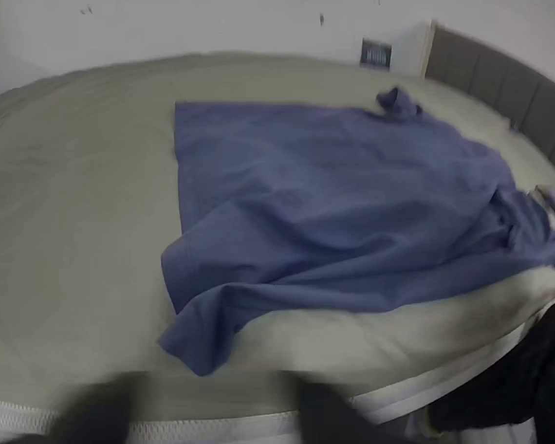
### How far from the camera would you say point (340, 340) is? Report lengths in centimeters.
17.9 centimeters, roughly.

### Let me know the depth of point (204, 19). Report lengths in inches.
I'd estimate 35.9 inches.

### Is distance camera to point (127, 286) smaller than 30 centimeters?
yes

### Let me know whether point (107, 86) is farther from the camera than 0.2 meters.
yes

